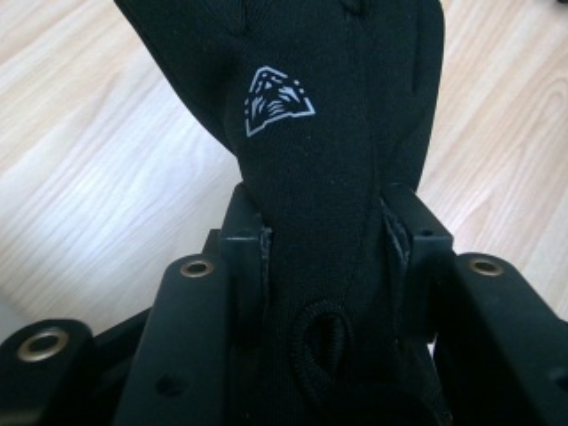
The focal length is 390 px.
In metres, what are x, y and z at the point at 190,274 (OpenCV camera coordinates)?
(-0.018, 0.012, 0.076)

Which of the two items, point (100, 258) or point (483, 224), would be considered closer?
point (100, 258)

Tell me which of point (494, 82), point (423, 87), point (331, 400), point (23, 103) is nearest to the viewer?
point (331, 400)

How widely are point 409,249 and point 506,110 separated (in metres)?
0.231

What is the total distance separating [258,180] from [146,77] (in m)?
0.187

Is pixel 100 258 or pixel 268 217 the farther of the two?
pixel 100 258

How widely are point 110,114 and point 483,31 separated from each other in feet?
0.868

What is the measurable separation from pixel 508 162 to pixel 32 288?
0.291 m

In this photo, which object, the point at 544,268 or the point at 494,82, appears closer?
the point at 544,268

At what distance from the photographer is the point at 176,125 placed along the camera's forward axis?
0.235m

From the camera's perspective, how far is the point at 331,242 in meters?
0.087

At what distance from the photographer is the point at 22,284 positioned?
7.91 inches

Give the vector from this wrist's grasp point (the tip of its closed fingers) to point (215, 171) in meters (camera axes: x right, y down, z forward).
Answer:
(-0.052, -0.027, 0.118)

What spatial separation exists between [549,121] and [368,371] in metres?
0.261

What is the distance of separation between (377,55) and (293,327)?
2.80 inches

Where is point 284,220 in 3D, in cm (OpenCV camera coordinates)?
(0.0, 0.2, 8.9)

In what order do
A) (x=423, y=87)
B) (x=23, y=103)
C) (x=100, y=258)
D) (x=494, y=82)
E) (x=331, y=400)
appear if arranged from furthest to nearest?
(x=494, y=82) > (x=23, y=103) > (x=100, y=258) > (x=423, y=87) > (x=331, y=400)

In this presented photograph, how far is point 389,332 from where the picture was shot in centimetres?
8.7

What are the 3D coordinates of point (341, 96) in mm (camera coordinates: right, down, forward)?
(14, -28, 93)

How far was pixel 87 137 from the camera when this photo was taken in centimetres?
22.7

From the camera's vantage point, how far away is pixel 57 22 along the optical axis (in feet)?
0.811

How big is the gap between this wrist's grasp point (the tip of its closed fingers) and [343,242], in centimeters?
2.5

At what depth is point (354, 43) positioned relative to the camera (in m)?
0.096

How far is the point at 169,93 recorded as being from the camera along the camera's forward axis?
0.241m

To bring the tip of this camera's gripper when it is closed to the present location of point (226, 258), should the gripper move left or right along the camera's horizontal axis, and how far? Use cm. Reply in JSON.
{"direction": "left", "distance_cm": 2.4}

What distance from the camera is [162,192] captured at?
22.2cm

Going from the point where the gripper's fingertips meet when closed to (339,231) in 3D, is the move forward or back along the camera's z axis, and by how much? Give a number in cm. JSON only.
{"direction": "back", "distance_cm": 2.4}
